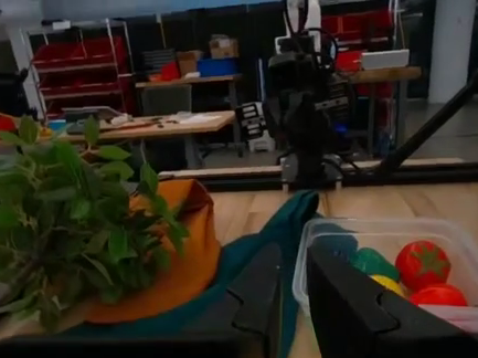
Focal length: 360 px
(1) Give the distance from the end effector fingertips to the teal-green cloth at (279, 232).
Solution: My estimate: 271 millimetres.
